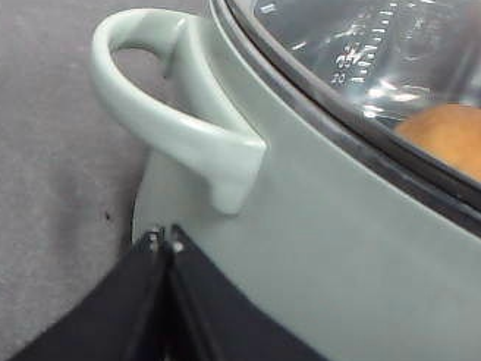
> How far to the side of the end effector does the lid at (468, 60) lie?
Right by 5.6 inches
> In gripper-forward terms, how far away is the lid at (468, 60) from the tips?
7.4 inches
